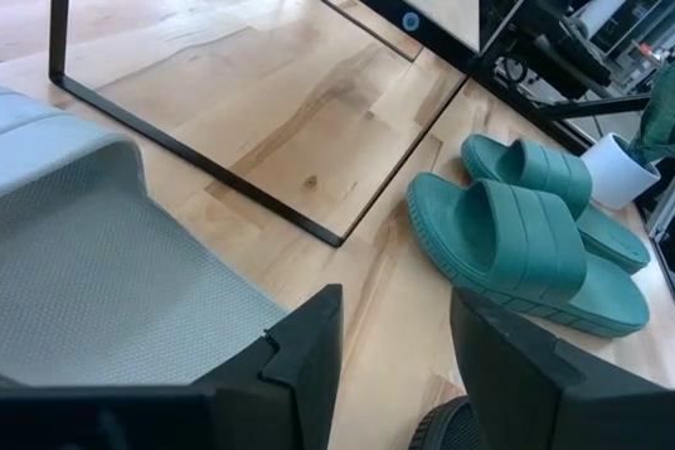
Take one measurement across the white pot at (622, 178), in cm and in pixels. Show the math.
Real span ≈ 9.4 cm
Opposite edges: (592, 146), (635, 196)
Span in the image = √((635 − 592)² + (196 − 146)²) = 66 px
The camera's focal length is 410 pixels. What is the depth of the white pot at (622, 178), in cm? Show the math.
Distance = focal length × real span / span in the image = 410 × 9.4 / 66 = 58.4 cm
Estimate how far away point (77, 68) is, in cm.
24.1
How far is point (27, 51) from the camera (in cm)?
21.6
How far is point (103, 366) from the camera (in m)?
0.149
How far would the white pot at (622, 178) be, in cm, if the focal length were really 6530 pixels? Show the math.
Distance = focal length × real span / span in the image = 6530 × 9.4 / 66 = 930.0 cm
